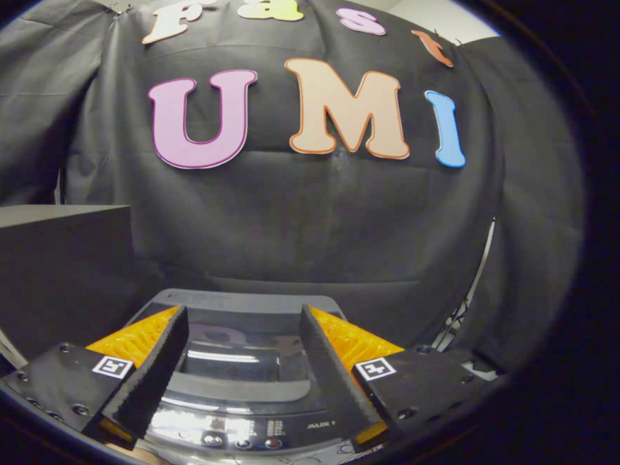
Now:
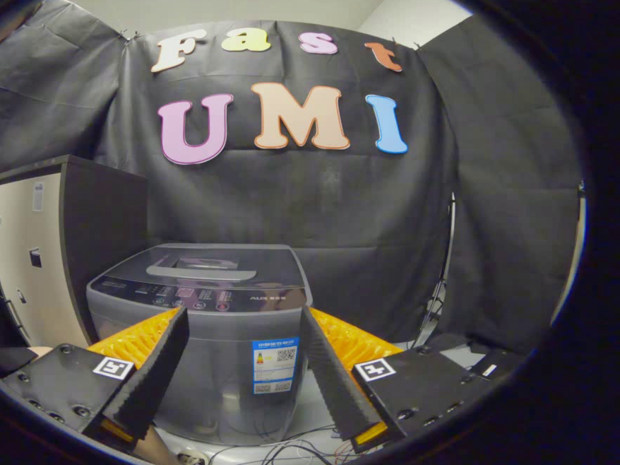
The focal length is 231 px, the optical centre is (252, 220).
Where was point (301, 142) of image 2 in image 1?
[353, 146]
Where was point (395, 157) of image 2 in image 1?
[452, 172]
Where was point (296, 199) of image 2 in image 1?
[339, 225]
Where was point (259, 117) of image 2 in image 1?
[296, 106]
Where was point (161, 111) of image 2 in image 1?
[153, 92]
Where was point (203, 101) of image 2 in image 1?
[213, 79]
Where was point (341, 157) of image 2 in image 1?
[397, 170]
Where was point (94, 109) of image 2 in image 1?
[66, 95]
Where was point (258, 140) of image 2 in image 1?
[295, 141]
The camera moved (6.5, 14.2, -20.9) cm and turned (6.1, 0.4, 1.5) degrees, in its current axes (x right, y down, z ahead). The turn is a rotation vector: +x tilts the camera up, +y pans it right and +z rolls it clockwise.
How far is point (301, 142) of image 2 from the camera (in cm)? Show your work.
Match in image 1: (353, 146)
Lens distortion: too large to triangulate
Estimated depth ≈ 70.8 cm
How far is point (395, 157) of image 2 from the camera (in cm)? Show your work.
Match in image 1: (452, 172)
Lens distortion: too large to triangulate
Estimated depth ≈ 71.1 cm
